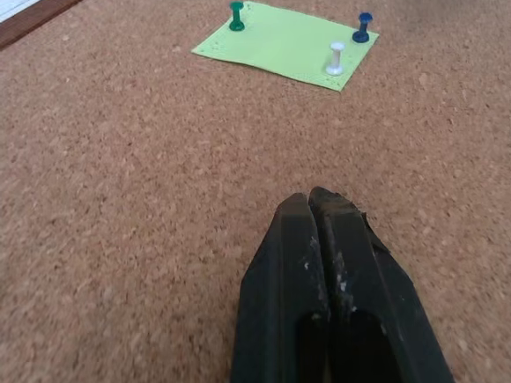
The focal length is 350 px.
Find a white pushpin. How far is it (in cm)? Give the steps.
Pixel: (333, 69)
Edges: (333, 75), (336, 42)
Apparent size = sqrt((336 - 333)**2 + (75 - 42)**2) = 33 px
Physical size ~ 1.4 cm
Distance = focal length * physical size / apparent size = 350 * 1.4 / 33 = 14.8 cm
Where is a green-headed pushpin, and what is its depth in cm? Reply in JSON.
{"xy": [235, 25], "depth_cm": 16.8}
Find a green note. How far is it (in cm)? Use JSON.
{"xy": [286, 43], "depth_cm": 16.0}
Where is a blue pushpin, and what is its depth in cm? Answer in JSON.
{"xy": [361, 35], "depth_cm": 16.0}
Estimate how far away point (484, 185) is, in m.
0.11
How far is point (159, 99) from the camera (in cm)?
13.8
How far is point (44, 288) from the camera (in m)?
0.09
